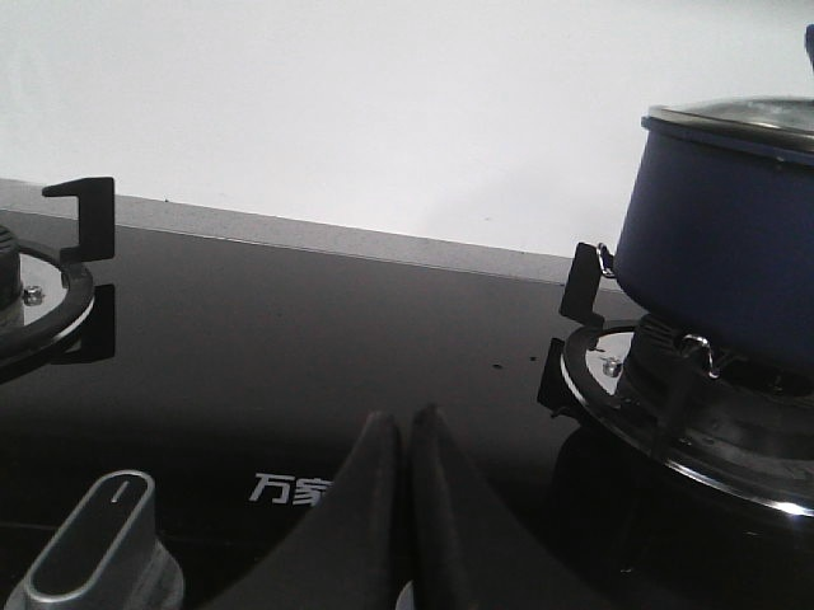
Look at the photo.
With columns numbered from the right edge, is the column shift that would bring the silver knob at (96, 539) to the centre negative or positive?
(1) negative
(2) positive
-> 1
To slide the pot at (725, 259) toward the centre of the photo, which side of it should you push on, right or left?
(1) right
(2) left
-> 1
